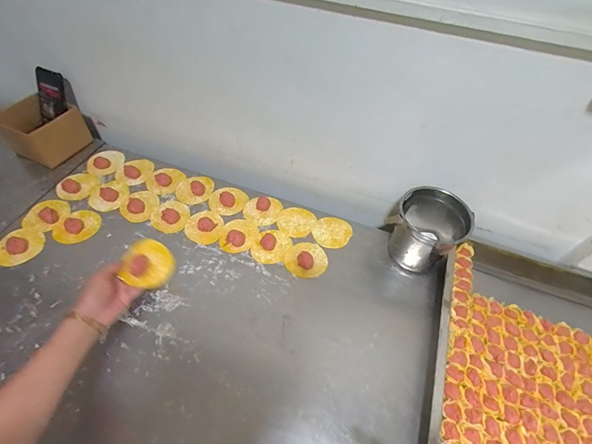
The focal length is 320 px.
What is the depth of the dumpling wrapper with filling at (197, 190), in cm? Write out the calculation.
Edges: (175, 190), (213, 190)
Actual span ~ 9.0 cm
Span in the image = 213 - 175 = 38 px
Depth = focal length * actual span / span in the image = 320 * 9.0 / 38 = 75.8 cm
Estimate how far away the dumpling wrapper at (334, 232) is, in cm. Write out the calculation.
Edges: (311, 232), (352, 232)
Actual span ~ 9.2 cm
Span in the image = 352 - 311 = 41 px
Depth = focal length * actual span / span in the image = 320 * 9.2 / 41 = 71.8 cm
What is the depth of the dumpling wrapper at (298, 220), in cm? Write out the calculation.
Edges: (275, 220), (316, 220)
Actual span ~ 9.3 cm
Span in the image = 316 - 275 = 41 px
Depth = focal length * actual span / span in the image = 320 * 9.3 / 41 = 72.6 cm
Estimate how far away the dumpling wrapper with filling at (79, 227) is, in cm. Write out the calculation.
Edges: (57, 241), (98, 214)
Actual span ~ 10.6 cm
Span in the image = sqrt((98 - 57)**2 + (241 - 214)**2) = 49 px
Depth = focal length * actual span / span in the image = 320 * 10.6 / 49 = 69.2 cm
